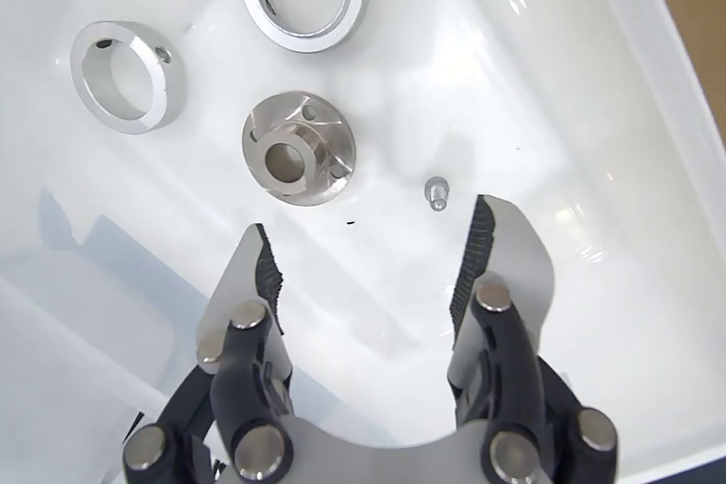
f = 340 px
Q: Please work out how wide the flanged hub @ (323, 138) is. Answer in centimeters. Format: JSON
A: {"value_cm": 5.5}
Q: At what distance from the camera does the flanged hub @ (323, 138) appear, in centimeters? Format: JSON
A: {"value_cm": 15.4}
